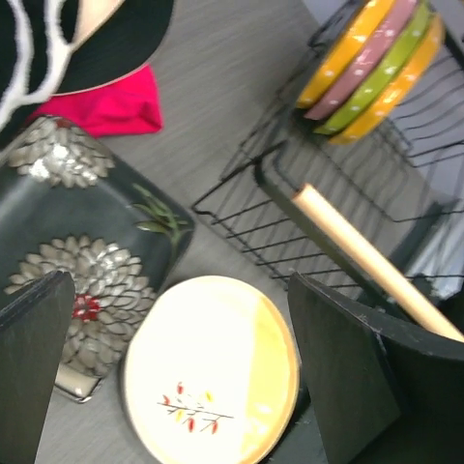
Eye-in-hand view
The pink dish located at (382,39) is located 41.1 centimetres from the end effector's fingertips.
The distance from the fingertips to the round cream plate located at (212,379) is 29.9 centimetres.
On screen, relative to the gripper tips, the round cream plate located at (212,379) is lower.
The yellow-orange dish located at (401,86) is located 42.0 centimetres from the end effector's fingertips.
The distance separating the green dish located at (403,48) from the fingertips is 42.5 centimetres.
